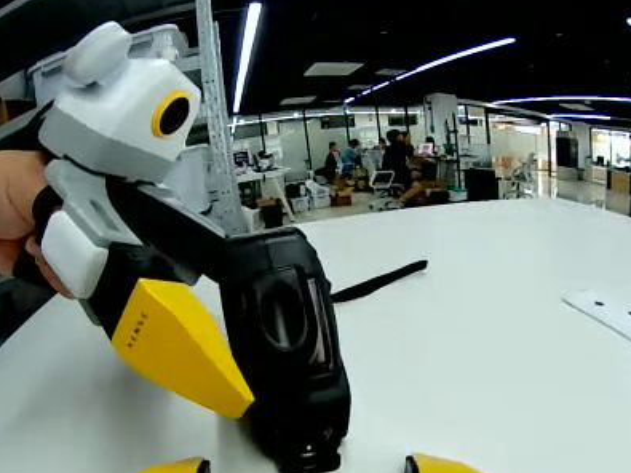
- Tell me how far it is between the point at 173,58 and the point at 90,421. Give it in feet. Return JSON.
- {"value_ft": 3.9}
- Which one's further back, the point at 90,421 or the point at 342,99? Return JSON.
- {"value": "point at 342,99"}
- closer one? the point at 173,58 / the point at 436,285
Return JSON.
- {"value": "point at 436,285"}
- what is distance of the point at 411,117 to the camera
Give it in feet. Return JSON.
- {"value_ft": 18.9}
